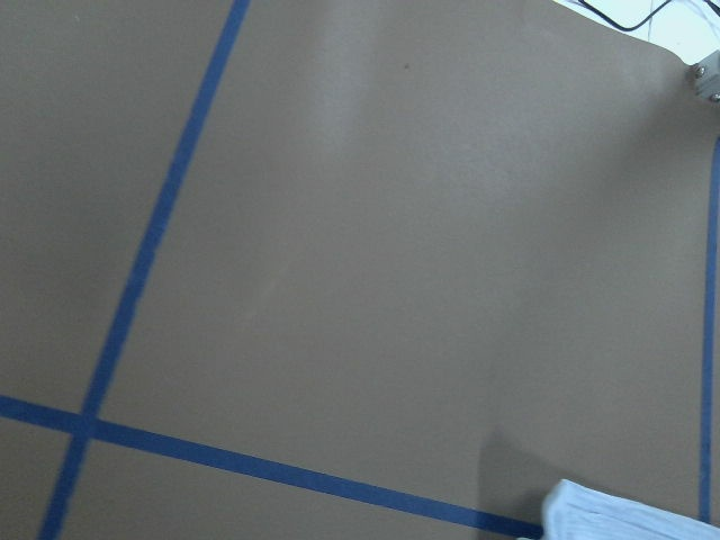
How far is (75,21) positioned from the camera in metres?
0.320

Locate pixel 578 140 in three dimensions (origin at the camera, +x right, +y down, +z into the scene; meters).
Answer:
(0.169, -0.103, 0.406)

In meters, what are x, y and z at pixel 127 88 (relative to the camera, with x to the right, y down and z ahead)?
(-0.142, -0.113, 0.320)

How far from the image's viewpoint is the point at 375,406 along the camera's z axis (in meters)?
0.316

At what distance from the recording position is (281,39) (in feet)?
1.166

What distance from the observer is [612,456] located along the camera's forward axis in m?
0.350

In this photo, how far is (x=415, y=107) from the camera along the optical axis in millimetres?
372

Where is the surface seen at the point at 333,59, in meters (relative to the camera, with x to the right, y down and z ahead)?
(-0.019, -0.149, 0.363)

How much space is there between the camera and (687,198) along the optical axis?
42.1 centimetres

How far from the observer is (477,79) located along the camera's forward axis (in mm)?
393

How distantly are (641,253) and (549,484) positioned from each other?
186 mm

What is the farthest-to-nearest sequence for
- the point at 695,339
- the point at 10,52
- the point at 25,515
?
the point at 695,339, the point at 10,52, the point at 25,515

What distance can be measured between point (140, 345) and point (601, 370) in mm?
299

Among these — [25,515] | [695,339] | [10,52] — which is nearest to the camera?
[25,515]

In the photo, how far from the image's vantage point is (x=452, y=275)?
13.78 inches

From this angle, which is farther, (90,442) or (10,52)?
(10,52)

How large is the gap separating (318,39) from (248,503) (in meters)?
0.299

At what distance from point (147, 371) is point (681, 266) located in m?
0.386

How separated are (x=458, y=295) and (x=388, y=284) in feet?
0.160

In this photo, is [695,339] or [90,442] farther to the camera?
[695,339]

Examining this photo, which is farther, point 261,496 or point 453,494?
point 453,494

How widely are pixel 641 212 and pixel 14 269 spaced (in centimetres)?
42.5

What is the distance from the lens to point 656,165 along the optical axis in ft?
1.379
